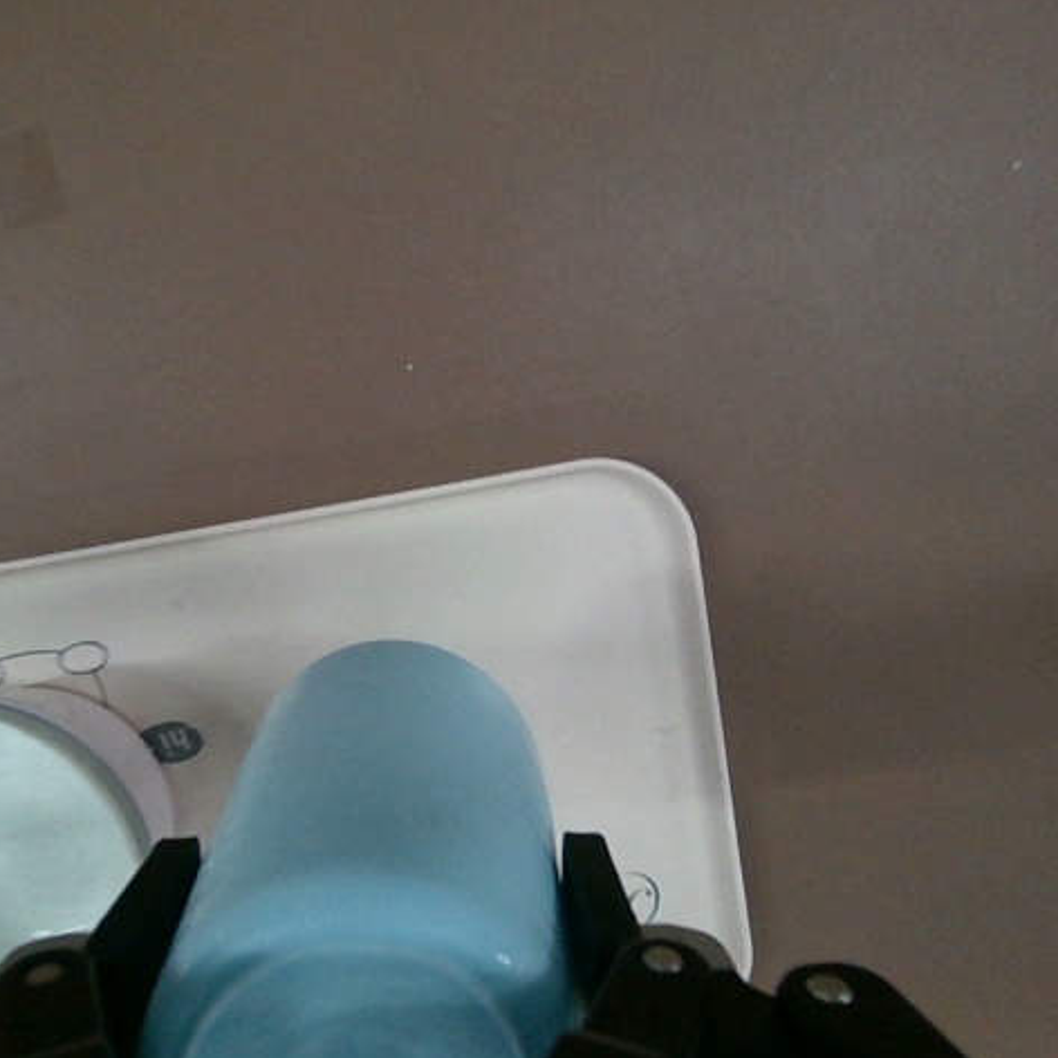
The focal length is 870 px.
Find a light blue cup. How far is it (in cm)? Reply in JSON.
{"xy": [373, 920], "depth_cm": 11.3}
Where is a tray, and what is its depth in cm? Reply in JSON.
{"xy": [552, 572], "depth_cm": 30.4}
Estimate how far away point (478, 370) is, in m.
0.297
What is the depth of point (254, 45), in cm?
28.4
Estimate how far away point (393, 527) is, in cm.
30.5
